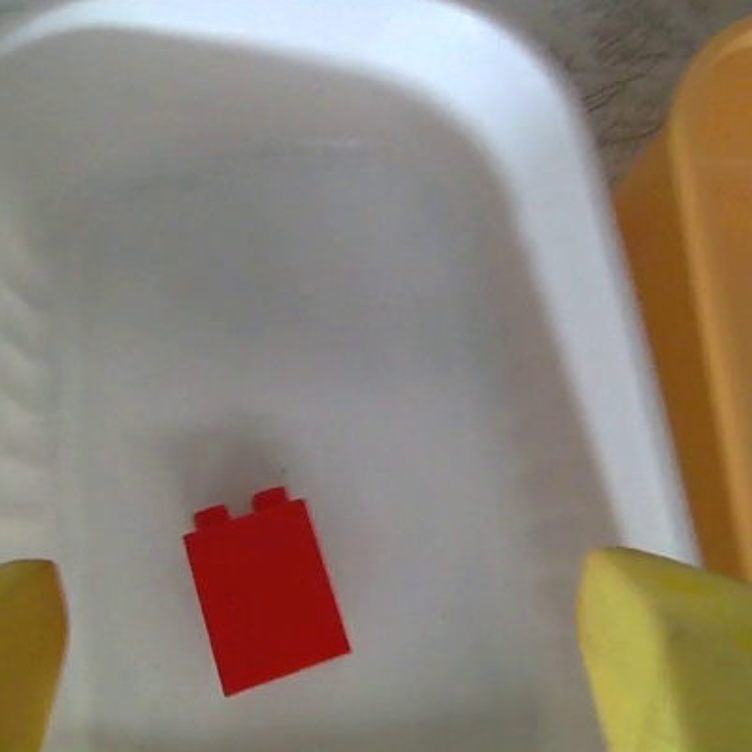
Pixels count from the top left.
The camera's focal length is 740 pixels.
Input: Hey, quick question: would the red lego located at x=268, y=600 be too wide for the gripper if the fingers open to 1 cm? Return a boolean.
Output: True
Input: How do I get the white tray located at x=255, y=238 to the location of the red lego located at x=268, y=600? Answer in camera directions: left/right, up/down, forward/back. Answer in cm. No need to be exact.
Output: Right: 1 cm, down: 9 cm, back: 6 cm
